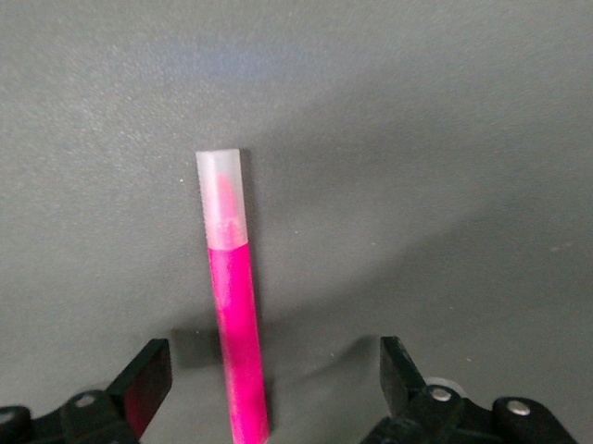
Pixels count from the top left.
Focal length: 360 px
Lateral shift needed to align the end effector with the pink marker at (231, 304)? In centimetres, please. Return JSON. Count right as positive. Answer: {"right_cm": -1.6}
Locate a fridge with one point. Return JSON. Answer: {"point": null}
